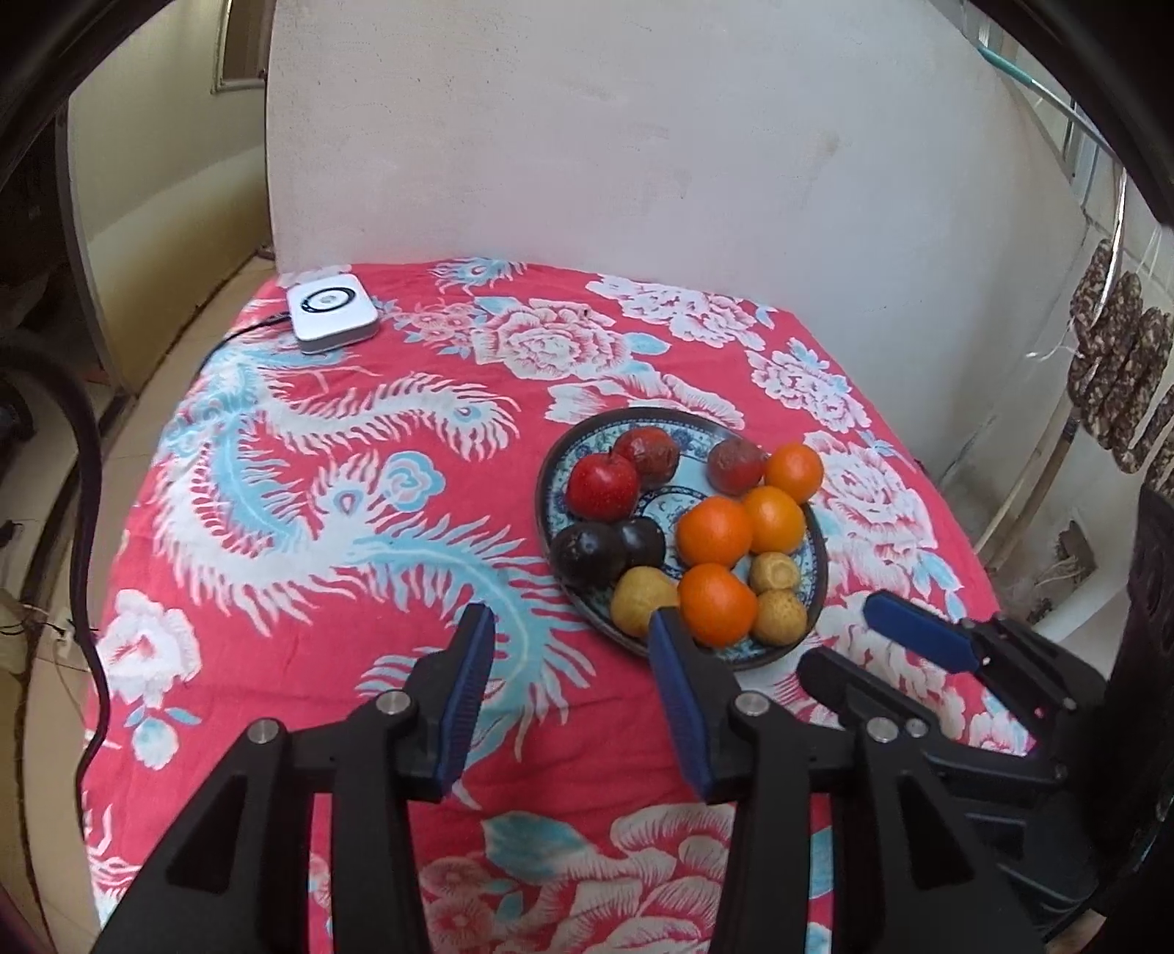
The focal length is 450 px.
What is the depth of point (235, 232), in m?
1.29
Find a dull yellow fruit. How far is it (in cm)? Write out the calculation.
Position in the image: (646, 591)
Edges: (615, 625), (665, 574)
Size in the image = √((665 − 615)² + (625 − 574)²) = 71 px
Physical size ≈ 2.5 cm
Distance from the camera = focal length × physical size / size in the image = 450 × 2.5 / 71 = 15.8 cm
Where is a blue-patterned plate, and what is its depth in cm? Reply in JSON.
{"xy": [695, 435], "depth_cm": 24.7}
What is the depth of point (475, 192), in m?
0.31
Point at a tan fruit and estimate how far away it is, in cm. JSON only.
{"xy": [772, 571], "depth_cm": 17.9}
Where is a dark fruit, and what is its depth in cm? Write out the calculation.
Position in the image: (588, 558)
Edges: (550, 555), (625, 555)
Size in the image = 625 − 550 = 75 px
Physical size ≈ 2.7 cm
Distance from the camera = focal length × physical size / size in the image = 450 × 2.7 / 75 = 16.2 cm
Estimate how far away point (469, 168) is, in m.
0.29
